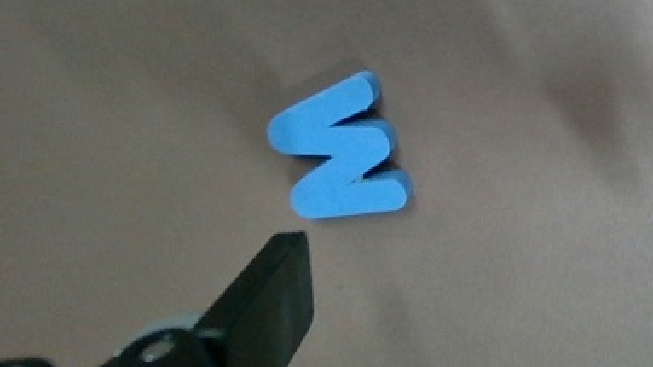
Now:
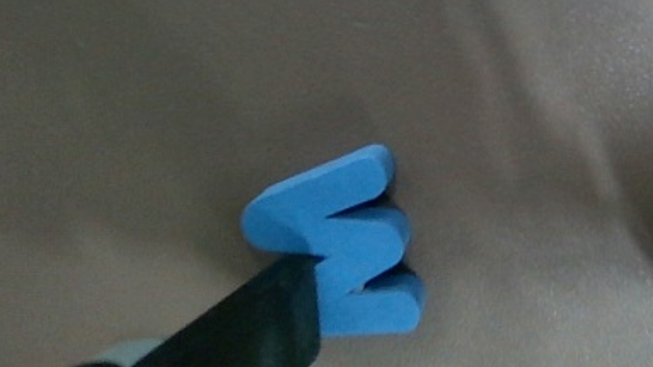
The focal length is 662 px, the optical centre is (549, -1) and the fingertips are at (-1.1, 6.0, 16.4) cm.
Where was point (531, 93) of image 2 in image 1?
[487, 20]
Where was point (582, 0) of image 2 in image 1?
out of view
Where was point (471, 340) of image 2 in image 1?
[447, 213]
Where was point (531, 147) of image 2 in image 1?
[488, 62]
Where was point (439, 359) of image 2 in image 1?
[422, 229]
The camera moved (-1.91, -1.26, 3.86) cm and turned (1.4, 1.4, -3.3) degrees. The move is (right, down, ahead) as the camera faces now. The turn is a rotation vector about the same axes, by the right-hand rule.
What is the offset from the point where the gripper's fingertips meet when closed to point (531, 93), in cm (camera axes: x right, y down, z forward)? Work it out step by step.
In image 1: (487, 20)
Lens distortion: small
Corrected for the turn = (487, 20) rotated by (-1.4, -1.4, 3.3) degrees = (469, 32)
Disparity in x = 469 - 531 = -62 px
Pixels from centre = 469 - 549 = -80 px
Depth = (focal length * move right - pixels from centre * move ahead) / disparity = (662 * (-1.91) - (-80) * 3.86) / (-62) = (-1264.42 - (-308.8)) / (-62) = -955.62 / (-62) = 15.4 cm
Right of the camera = (x - centre x) * depth / focal length = (531 - 549) * 15.4 / 662 = -0.4 cm
Down from the camera = (y - centre y) * depth / focal length = (93 - (-1)) * 15.4 / 662 = 2.2 cm
From the fingertips = (right, down, depth) - fingertips = (-0.4, 2.2, 15.4) - (-1.1, 6.0, 16.4) = (0.7, -3.8, -1.0) cm
Between the fingers? no
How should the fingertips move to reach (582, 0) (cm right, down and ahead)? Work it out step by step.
In image 1: out of view, so can't triangulate
Depth by eye: about 14.5 cm
Right of the camera = (x - centre x) * depth / focal length = (582 - 549) * 14.5 / 662 = 0.7 cm
Down from the camera = (y - centre y) * depth / focal length = (0 - (-1)) * 14.5 / 662 = 0.0 cm
From the fingertips = (right, down, depth) - fingertips = (0.7, 0.0, 14.5) - (-1.1, 6.0, 16.4) = (1.8, -6.0, -1.9) cm
Between the fingers? no
